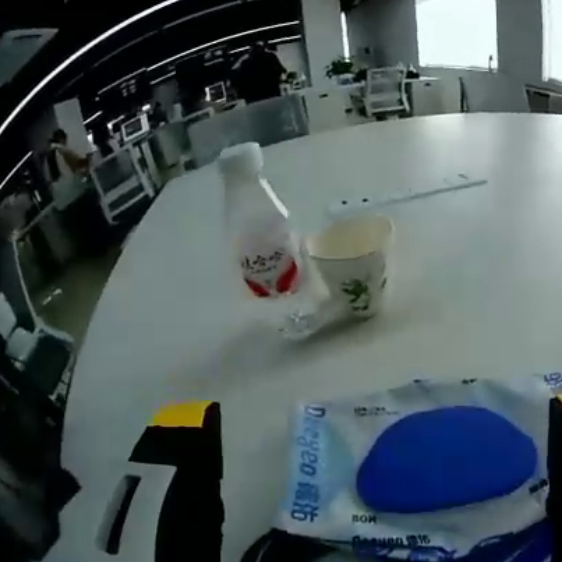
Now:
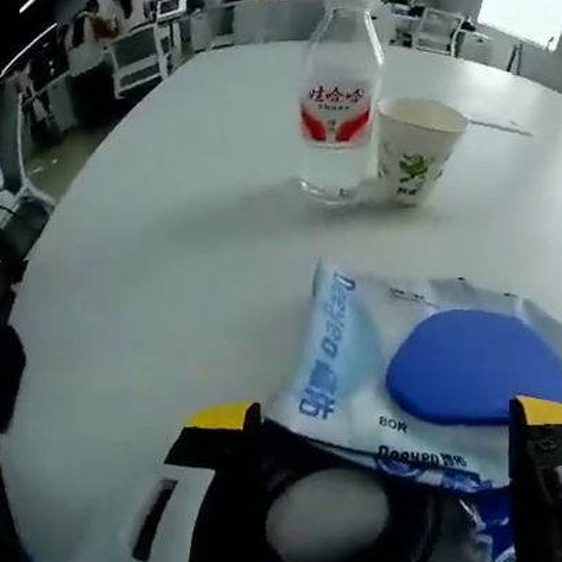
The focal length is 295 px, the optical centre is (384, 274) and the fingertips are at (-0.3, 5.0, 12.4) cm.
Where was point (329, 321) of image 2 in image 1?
[304, 450]
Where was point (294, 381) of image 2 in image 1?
[283, 500]
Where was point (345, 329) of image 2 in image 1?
[319, 452]
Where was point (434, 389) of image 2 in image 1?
[399, 487]
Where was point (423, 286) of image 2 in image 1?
[383, 398]
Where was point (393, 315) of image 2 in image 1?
[359, 432]
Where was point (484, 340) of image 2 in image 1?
[441, 436]
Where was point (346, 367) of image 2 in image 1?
[324, 481]
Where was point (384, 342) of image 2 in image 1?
[352, 456]
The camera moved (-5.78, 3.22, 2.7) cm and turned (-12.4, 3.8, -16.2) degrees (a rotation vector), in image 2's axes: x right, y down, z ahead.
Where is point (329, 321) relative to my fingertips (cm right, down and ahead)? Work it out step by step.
In image 1: (304, 450)
Lens distortion: too large to triangulate
Depth: about 14.3 cm
Right of the camera = (x - centre x) * depth / focal length = (329 - 384) * 14.3 / 295 = -2.7 cm
Down from the camera = (y - centre y) * depth / focal length = (321 - 274) * 14.3 / 295 = 2.3 cm
Offset = (right, down, depth) - fingertips = (-2.7, 2.3, 14.3) - (-0.3, 5.0, 12.4) = (-2.4, -2.7, 1.9) cm
Between the fingers? no
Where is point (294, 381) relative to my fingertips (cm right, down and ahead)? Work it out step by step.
In image 1: (283, 500)
Lens distortion: too large to triangulate
Depth: about 11.7 cm
Right of the camera: about -3.9 cm
Down from the camera: about 4.6 cm
Offset = (right, down, depth) - fingertips = (-3.9, 4.6, 11.7) - (-0.3, 5.0, 12.4) = (-3.6, -0.4, -0.7) cm
Between the fingers? maybe
